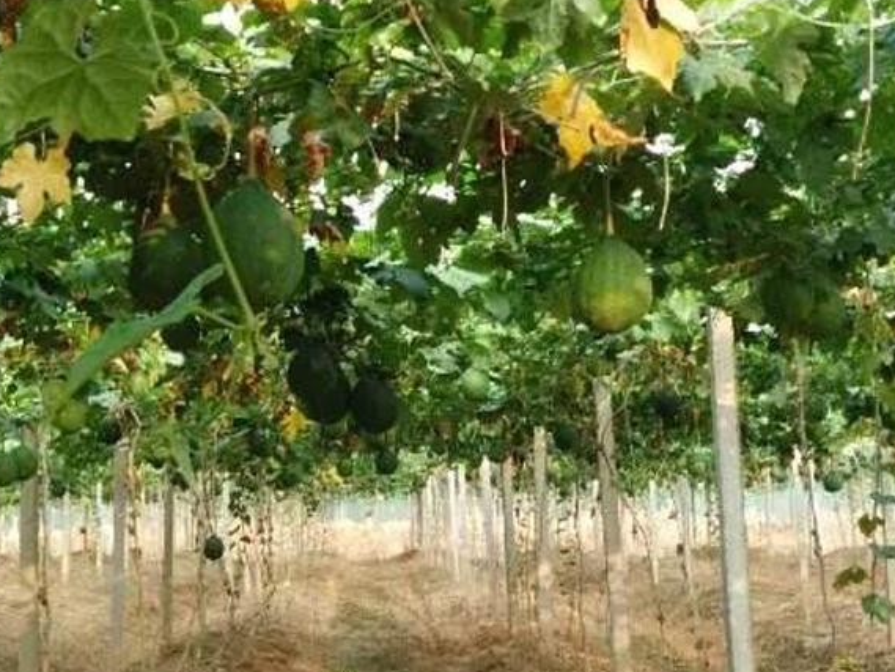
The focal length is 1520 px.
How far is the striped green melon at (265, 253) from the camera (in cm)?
251.6
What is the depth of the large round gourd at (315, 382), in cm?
444.9
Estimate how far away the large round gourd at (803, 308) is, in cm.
512.5
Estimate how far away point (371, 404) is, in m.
4.656
